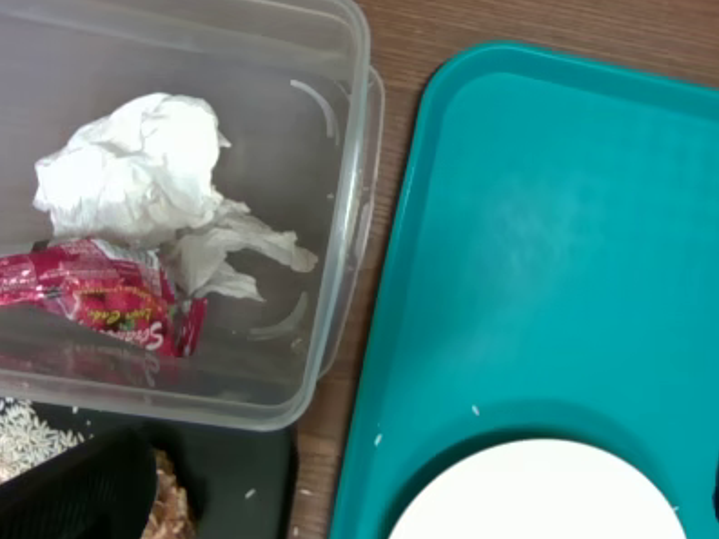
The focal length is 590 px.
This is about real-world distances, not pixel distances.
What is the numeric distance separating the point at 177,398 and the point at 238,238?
9.7 centimetres

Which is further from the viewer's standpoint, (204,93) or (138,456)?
(204,93)

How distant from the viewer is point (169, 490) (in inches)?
13.93

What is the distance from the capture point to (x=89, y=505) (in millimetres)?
85

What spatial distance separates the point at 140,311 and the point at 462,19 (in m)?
0.238

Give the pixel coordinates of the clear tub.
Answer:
(345, 156)

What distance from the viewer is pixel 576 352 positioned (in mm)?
344

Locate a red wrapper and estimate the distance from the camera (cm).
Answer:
[62, 291], 31.1 cm

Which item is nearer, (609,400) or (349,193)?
(349,193)

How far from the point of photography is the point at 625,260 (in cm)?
33.8

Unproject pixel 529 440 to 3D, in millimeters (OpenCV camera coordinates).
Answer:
(101, 101, 342)

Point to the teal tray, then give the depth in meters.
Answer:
(636,247), 0.337 meters

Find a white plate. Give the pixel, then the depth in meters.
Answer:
(527,510), 0.348 meters

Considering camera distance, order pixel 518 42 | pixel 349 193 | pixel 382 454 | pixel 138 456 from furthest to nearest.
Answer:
pixel 382 454, pixel 518 42, pixel 349 193, pixel 138 456

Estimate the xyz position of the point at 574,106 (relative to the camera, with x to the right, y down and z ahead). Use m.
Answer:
(0.128, -0.097, 0.334)

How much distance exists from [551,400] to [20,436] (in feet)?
1.005

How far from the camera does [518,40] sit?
335mm

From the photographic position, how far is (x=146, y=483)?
101 millimetres

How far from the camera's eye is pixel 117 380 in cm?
29.6

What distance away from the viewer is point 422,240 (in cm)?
34.6

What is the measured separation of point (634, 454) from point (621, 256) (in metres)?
0.122
